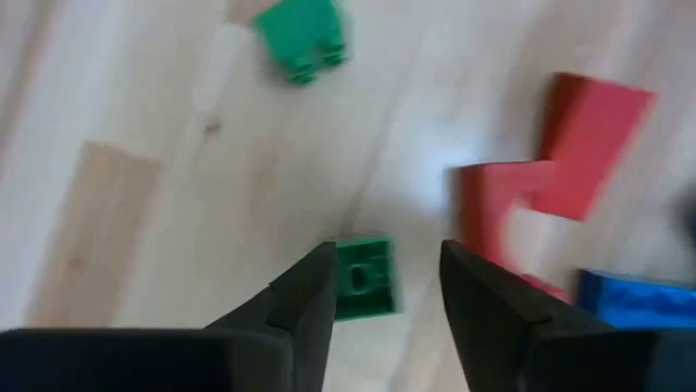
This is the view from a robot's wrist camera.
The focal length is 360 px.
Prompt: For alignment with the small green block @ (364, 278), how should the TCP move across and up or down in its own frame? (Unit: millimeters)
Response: 5 left and 24 down

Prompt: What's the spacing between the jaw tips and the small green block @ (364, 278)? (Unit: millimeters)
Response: 36

